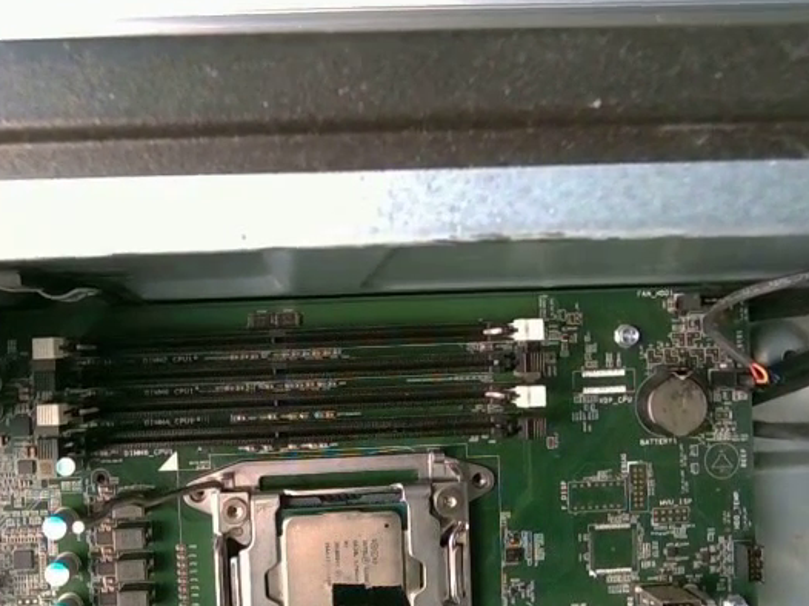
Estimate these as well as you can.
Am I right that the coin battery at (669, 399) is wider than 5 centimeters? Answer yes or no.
No

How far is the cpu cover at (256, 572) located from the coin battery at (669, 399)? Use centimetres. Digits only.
14.8

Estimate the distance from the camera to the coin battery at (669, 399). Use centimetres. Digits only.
20.0

